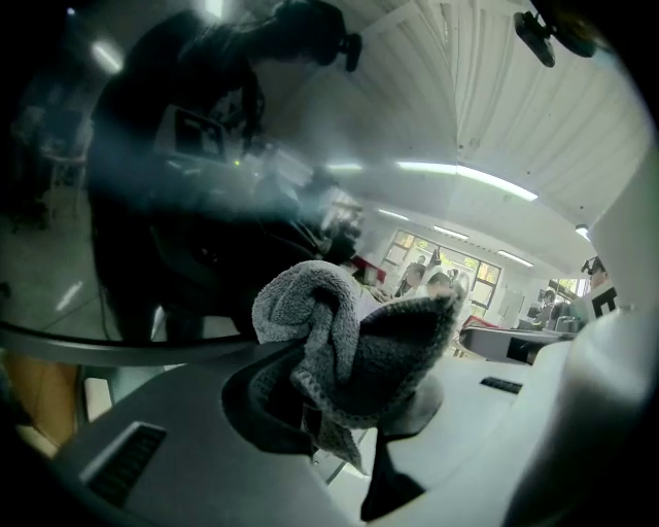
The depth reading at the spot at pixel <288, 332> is 9.7 cm.
